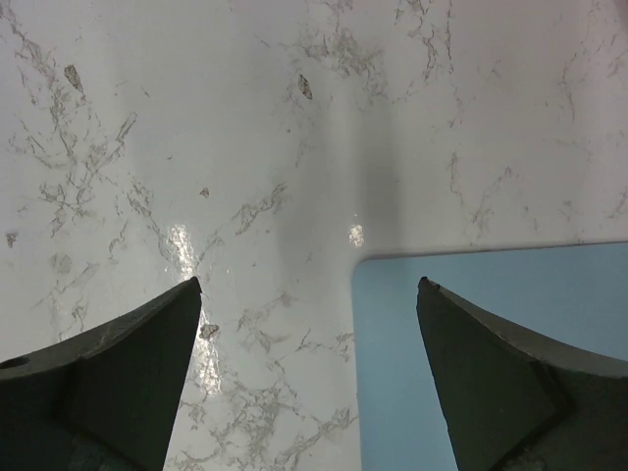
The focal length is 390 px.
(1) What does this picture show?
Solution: A view from a gripper camera of a white, marble-patterned surface with a plain blue rectangular item at the lower right and two dark gripper fingers at the bottom.
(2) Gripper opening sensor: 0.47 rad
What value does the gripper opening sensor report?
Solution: 0.47 rad
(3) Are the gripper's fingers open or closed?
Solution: The gripper's fingers are open.
(4) Would you say the light-blue mat located at column 535, row 294 sits under 11 inches away from the camera?
Solution: yes
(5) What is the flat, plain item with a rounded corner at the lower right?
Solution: It looks like a blue mat.
